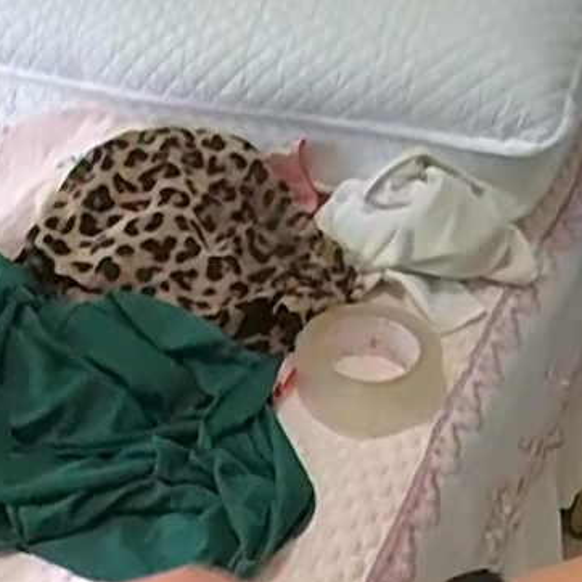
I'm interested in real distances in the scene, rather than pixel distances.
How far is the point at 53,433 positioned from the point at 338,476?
0.197 m

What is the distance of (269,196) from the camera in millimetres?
859

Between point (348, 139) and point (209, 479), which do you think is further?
point (348, 139)

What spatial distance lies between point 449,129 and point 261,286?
0.218m

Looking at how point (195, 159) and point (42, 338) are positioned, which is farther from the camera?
point (195, 159)

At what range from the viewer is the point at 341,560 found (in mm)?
579

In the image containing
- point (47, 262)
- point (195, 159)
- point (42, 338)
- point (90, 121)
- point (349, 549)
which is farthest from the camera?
point (90, 121)

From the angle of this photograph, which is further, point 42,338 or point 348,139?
point 348,139

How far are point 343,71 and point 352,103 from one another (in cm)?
3.1

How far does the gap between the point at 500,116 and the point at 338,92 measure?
15.2 centimetres

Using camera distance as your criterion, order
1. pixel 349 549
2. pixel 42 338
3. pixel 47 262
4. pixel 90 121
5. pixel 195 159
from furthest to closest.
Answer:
pixel 90 121 → pixel 195 159 → pixel 47 262 → pixel 42 338 → pixel 349 549

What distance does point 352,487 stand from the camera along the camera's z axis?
61.7cm

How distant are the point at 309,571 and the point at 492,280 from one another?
1.101 feet

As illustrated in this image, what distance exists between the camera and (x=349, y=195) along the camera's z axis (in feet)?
2.656

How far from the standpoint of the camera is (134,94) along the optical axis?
91.2cm

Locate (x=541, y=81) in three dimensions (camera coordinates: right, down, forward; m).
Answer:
(0.208, -0.175, 0.772)

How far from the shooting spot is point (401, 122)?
828 mm

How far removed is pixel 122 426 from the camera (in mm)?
624

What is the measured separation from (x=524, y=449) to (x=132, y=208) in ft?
1.337

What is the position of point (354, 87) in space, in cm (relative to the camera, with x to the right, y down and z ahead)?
(5.8, -18.5, 83.8)

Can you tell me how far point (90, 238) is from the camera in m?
0.743

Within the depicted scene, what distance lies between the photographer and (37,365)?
643 mm

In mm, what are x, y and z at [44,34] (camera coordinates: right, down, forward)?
(-248, -257, 918)
